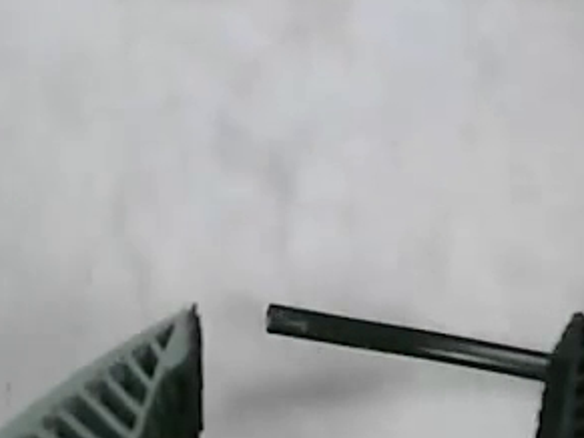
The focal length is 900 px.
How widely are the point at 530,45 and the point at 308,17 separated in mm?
46

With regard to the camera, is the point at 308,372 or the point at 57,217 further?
the point at 57,217

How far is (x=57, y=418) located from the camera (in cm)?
10.2

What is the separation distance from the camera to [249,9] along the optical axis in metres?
0.194

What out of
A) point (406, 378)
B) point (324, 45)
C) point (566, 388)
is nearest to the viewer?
point (566, 388)

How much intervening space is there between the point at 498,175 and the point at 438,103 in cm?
1.9

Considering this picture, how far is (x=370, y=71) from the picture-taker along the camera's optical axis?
0.184m

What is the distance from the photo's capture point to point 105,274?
0.607 feet

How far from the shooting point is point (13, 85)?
0.664 feet

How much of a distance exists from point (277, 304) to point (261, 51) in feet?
0.178

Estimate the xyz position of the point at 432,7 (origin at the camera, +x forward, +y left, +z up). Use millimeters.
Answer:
(184, -29, 43)

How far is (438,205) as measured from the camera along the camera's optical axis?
0.173m

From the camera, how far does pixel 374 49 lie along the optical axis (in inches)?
7.26

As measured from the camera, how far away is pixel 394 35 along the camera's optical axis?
0.184 metres

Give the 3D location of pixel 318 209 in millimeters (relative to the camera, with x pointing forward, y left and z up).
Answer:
(178, -5, 2)

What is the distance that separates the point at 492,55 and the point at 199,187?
64 mm

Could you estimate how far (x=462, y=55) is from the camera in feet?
0.591

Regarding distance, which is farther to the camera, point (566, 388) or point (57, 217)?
point (57, 217)

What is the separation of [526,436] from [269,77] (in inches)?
3.36

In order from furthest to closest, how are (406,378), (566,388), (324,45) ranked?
(324,45), (406,378), (566,388)

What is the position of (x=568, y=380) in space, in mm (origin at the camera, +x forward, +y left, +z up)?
(112, -33, -19)

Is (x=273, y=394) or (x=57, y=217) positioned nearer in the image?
(x=273, y=394)

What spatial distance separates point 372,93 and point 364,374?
0.055 m
